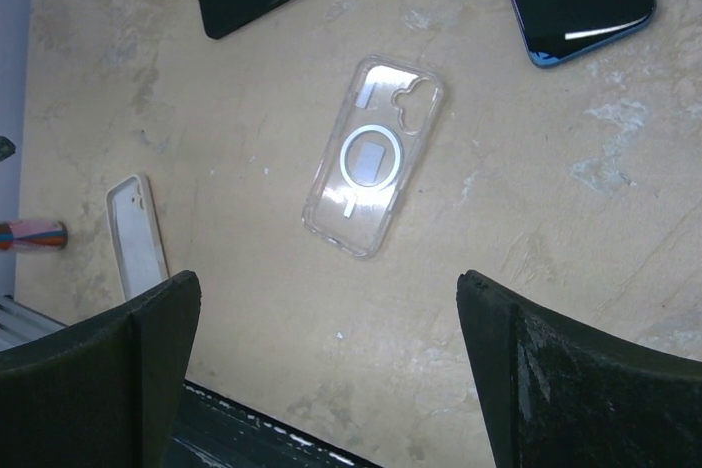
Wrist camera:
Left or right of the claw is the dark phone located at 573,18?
right
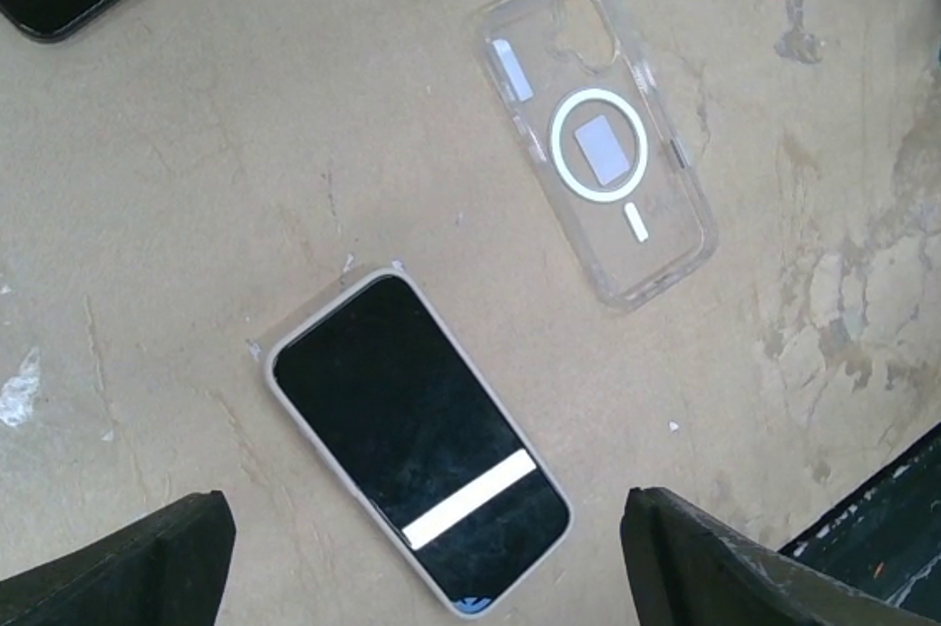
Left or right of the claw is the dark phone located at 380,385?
left
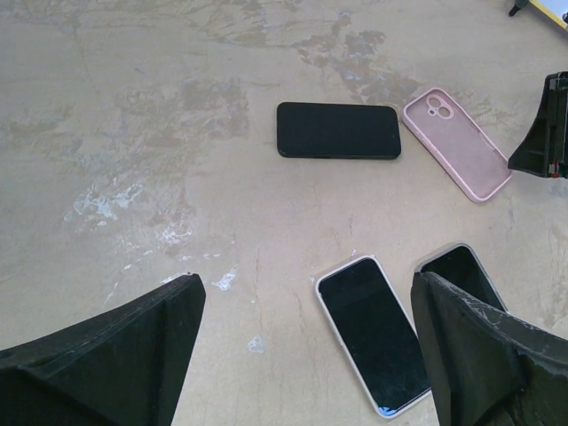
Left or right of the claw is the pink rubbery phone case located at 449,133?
right
